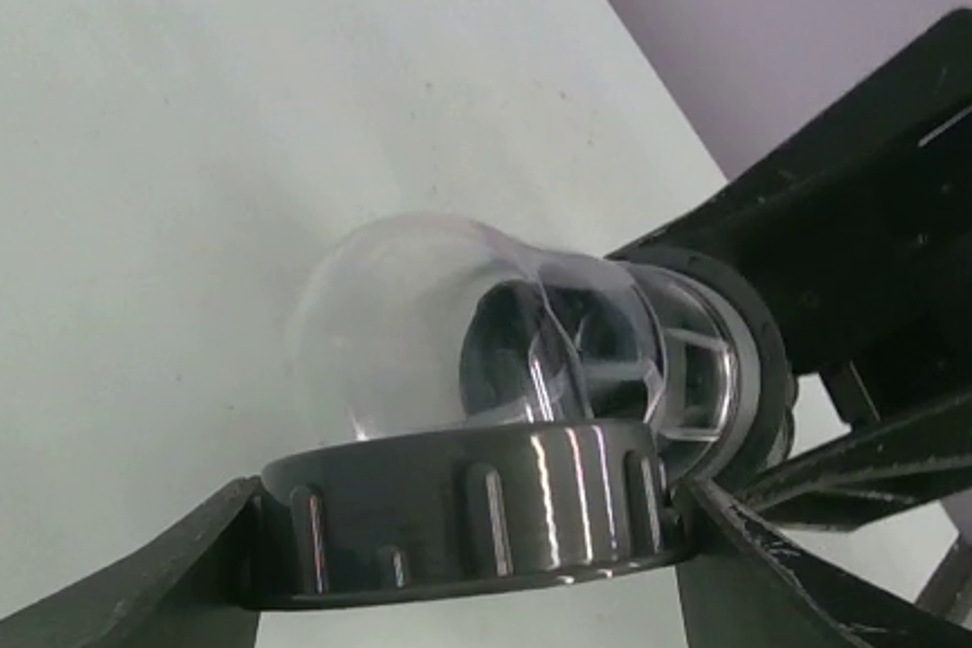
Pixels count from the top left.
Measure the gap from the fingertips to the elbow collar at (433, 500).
Close to 3 cm.
